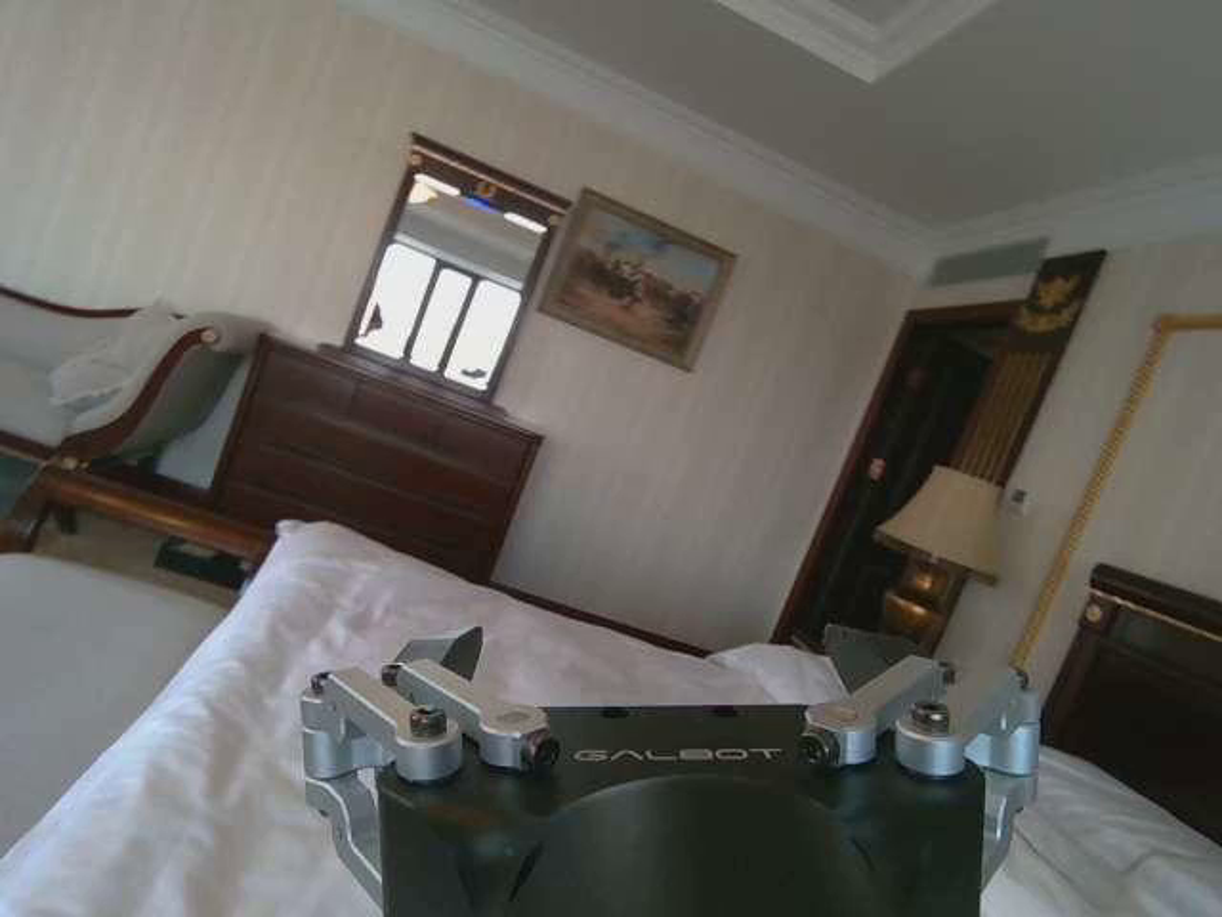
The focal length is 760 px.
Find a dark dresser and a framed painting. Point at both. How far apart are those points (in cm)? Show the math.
Dark dresser: pixel (365, 459), depth ~ 293.9 cm
Framed painting: pixel (634, 276), depth ~ 347.8 cm
Offset in the image plane ~ 136.7 cm
Depth offset = 347.8 - 293.9 = 53.9 cm
Straight-line distance = sqrt(offset in the image plane**2 + depth offset**2) = sqrt(136.7**2 + 53.9**2) = 146.9 cm
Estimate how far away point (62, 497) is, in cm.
144.4
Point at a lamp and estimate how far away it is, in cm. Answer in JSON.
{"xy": [946, 526], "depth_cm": 246.6}
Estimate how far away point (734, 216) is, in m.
3.531
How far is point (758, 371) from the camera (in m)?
3.675
